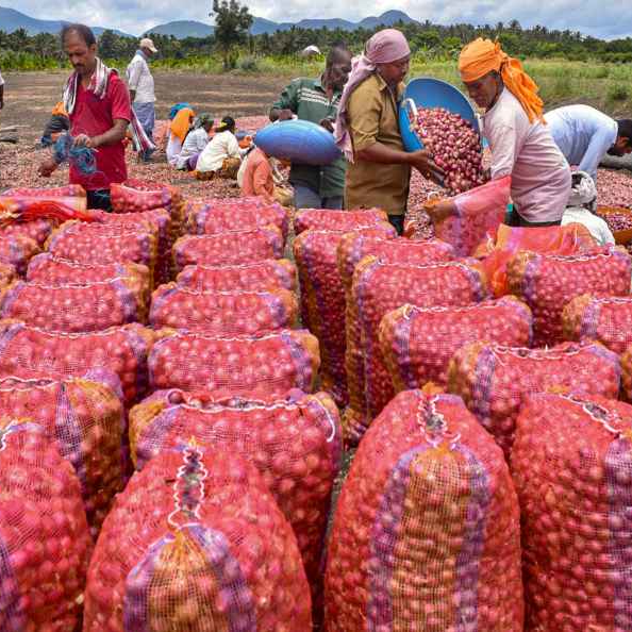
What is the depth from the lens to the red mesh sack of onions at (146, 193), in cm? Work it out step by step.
Edges: (110, 196), (182, 196)
Physical span across the line of sight ≈ 35.0 cm
Span in the image = 182 - 110 = 72 px
Focal length ≈ 680 px
Distance = focal length · physical span / span in the image = 680 · 35.0 / 72 = 330.6 cm
